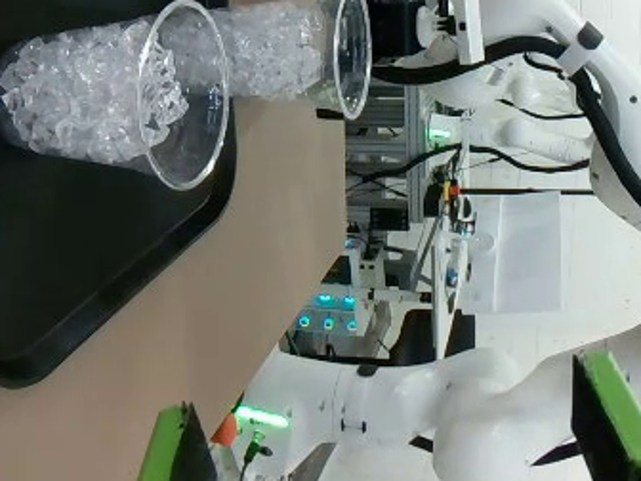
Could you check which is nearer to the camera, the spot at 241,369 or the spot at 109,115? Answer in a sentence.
The spot at 109,115 is closer to the camera.
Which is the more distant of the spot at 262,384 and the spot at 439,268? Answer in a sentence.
The farther one is the spot at 439,268.
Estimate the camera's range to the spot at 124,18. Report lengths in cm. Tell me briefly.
Around 44.1 centimeters.
